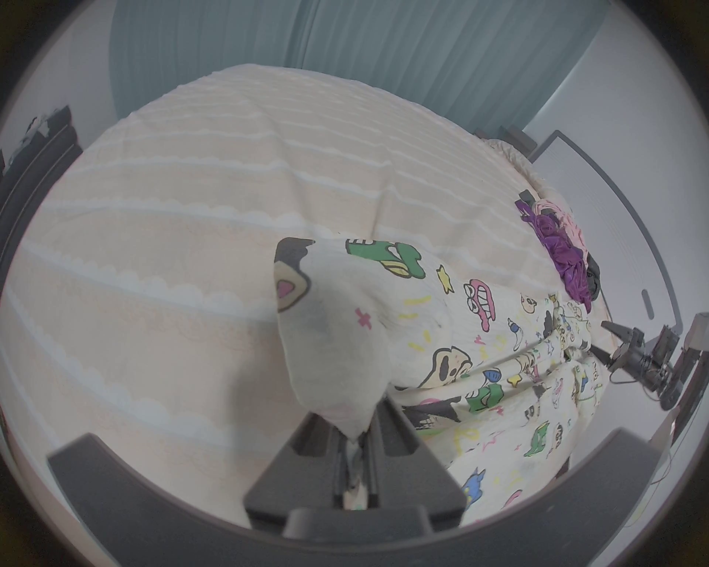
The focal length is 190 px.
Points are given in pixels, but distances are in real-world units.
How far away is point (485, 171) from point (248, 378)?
722 millimetres

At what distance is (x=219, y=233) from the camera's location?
0.129 m

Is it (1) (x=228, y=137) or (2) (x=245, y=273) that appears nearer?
(2) (x=245, y=273)

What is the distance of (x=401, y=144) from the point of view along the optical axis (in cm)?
32.3

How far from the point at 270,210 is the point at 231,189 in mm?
50

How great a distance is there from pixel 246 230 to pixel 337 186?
4.23 inches

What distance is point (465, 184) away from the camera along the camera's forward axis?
12.95 inches

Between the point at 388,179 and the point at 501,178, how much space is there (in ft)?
1.973

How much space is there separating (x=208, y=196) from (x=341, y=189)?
5.22 inches

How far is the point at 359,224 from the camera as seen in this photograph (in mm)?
175

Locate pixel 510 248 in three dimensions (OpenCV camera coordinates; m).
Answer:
(0.266, -0.059, 0.268)

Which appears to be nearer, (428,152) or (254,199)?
(254,199)

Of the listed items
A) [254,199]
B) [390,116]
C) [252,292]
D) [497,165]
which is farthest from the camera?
[497,165]

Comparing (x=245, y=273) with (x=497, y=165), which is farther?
(x=497, y=165)

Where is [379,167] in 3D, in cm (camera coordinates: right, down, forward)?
(3.6, -16.3, 24.2)

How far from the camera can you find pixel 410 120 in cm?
48.5

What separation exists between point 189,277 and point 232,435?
0.105m

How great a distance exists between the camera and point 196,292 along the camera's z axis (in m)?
0.106

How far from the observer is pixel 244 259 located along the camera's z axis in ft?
0.417

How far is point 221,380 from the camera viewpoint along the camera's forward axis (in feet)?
0.294

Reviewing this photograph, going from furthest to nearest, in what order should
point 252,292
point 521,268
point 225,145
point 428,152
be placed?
point 428,152
point 521,268
point 225,145
point 252,292

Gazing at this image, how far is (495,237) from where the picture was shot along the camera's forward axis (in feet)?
0.863

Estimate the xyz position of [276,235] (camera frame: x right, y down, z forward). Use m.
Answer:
(-0.061, -0.038, 0.143)
